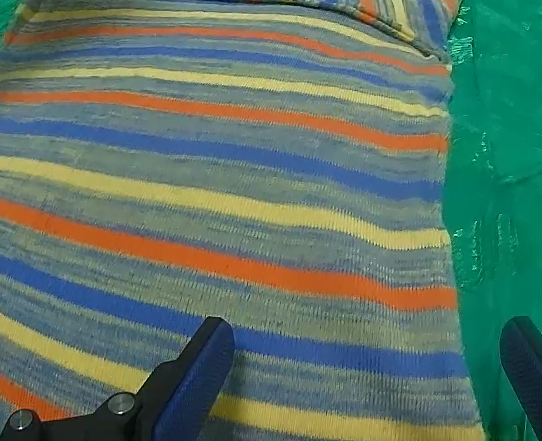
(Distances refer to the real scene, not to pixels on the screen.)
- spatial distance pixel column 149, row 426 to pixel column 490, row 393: 12.8 cm
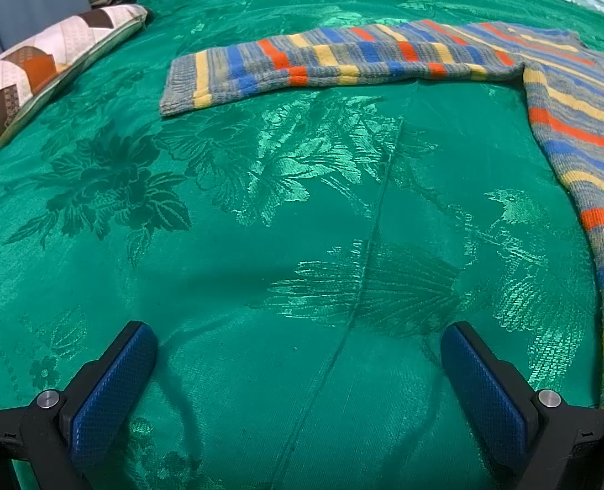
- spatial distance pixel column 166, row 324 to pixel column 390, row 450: 7.6 cm
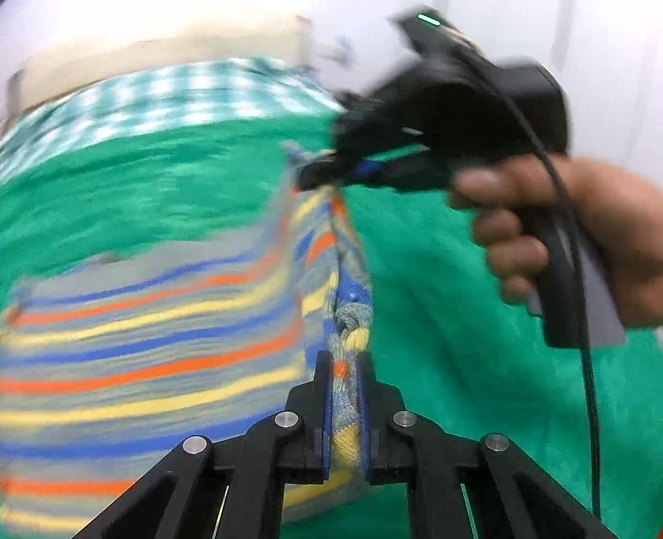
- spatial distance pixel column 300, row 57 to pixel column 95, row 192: 138.7 cm
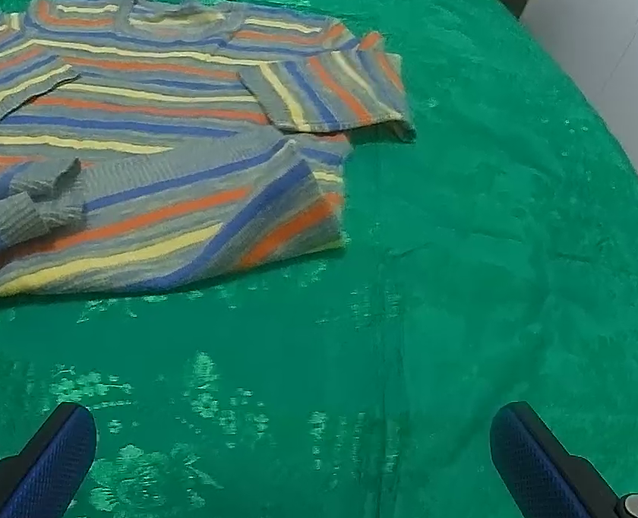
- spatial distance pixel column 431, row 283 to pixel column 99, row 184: 24.0 cm
